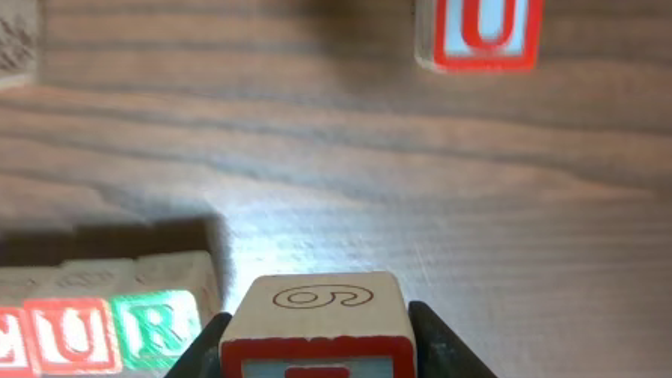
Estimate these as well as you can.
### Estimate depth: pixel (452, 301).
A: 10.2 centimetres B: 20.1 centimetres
B

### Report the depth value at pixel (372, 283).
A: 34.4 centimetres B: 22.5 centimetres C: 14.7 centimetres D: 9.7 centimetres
D

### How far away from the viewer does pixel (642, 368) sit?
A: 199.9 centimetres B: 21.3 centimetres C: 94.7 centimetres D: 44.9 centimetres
B

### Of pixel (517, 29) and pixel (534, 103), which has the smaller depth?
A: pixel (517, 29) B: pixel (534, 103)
A

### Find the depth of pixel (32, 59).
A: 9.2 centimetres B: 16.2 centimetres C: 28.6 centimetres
B

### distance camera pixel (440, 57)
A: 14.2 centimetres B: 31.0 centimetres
A

